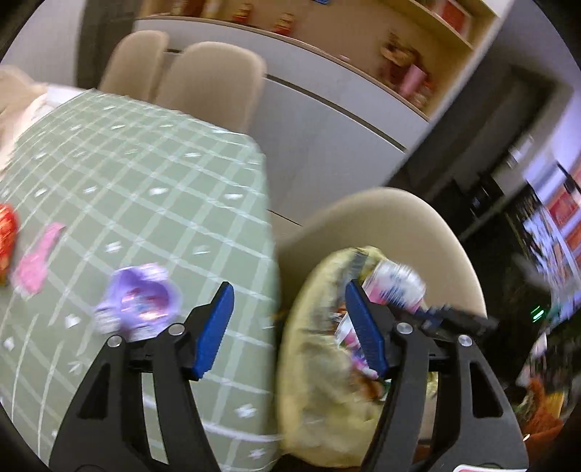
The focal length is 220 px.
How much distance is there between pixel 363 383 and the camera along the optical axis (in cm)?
15.0

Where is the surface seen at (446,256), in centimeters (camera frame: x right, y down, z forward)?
(24.3, 3.7, 27.8)

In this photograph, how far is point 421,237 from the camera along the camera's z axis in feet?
0.99

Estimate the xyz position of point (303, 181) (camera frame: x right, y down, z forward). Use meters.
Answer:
(0.080, -0.272, 1.179)

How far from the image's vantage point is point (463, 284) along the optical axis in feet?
0.83

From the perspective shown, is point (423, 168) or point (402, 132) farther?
point (423, 168)

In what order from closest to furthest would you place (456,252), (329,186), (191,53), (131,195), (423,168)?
(131,195) < (456,252) < (191,53) < (329,186) < (423,168)

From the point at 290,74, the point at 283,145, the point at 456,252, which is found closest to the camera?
the point at 456,252

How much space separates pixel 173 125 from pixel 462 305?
0.58m

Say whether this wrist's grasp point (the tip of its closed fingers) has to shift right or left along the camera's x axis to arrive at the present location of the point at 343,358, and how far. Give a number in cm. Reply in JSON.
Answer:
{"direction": "right", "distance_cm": 4.6}

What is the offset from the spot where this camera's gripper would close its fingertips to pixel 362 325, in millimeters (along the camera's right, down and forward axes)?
(33, 7, -42)

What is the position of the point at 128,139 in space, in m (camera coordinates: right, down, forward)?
(-0.274, -0.159, 0.287)

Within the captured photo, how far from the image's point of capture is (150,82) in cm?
66.4

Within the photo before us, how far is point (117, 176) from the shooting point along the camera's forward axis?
24.0cm

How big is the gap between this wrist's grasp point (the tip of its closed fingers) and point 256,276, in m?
0.12

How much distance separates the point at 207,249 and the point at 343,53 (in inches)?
46.79

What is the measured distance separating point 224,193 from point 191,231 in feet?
0.27

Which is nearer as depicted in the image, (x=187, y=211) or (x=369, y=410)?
(x=369, y=410)

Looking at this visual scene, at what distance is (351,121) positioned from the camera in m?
0.89

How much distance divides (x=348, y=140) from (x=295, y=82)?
1.191ft

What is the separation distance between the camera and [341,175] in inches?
42.85

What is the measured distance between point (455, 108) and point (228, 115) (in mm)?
2738

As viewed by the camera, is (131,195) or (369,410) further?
(131,195)

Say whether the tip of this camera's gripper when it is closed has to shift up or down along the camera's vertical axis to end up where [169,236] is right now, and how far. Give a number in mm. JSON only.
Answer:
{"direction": "up", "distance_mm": 30}

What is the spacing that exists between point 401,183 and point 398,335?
2.92m

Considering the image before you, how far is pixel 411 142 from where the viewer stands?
867 millimetres

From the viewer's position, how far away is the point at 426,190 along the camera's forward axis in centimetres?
240.1
